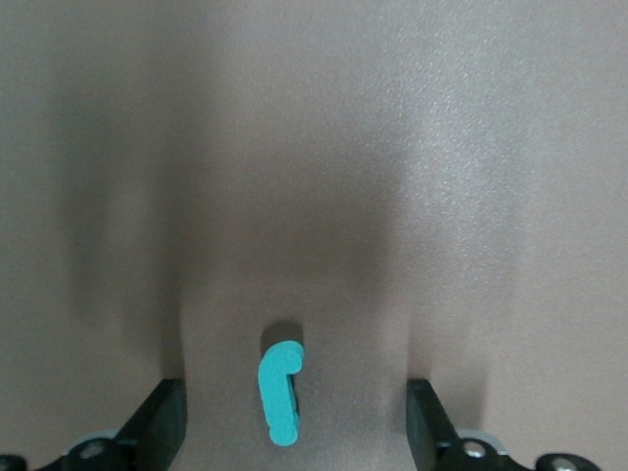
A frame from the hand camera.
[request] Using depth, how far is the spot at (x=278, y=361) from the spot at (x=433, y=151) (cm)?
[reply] Straight line: 8.1 centimeters.
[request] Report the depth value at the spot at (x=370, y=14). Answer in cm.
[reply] Depth: 12.8 centimeters.
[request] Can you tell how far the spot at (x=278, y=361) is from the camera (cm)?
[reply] Roughly 13.9 centimeters from the viewpoint.
